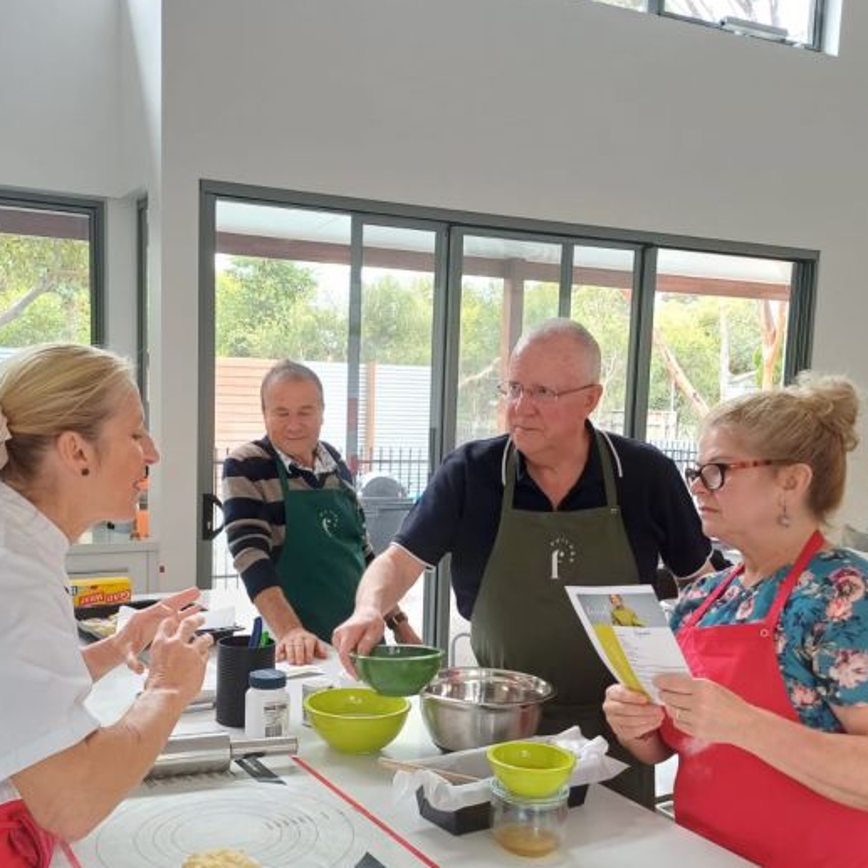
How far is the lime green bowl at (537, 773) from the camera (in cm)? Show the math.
Opposite edges: (487, 760), (576, 760)
Physical size ≈ 13.0 cm
Size in the image = 576 − 487 = 89 px
Focal length ≈ 940 px
Distance from the camera = focal length × physical size ÷ size in the image = 940 × 13.0 ÷ 89 = 137.3 cm
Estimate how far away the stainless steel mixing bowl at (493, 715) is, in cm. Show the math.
Opposite edges: (420, 710), (552, 696)
Physical size ≈ 22.9 cm
Size in the image = √((552 − 420)² + (710 − 696)²) = 133 px
Distance from the camera = focal length × physical size ÷ size in the image = 940 × 22.9 ÷ 133 = 161.8 cm
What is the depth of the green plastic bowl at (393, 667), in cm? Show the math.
Opposite edges: (354, 667), (441, 667)
Physical size ≈ 16.0 cm
Size in the image = 441 − 354 = 87 px
Distance from the camera = focal length × physical size ÷ size in the image = 940 × 16.0 ÷ 87 = 172.9 cm
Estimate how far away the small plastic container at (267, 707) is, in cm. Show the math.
Opposite edges: (267, 668), (267, 738)
Physical size ≈ 12.7 cm
Size in the image = 738 − 668 = 70 px
Distance from the camera = focal length × physical size ÷ size in the image = 940 × 12.7 ÷ 70 = 170.5 cm
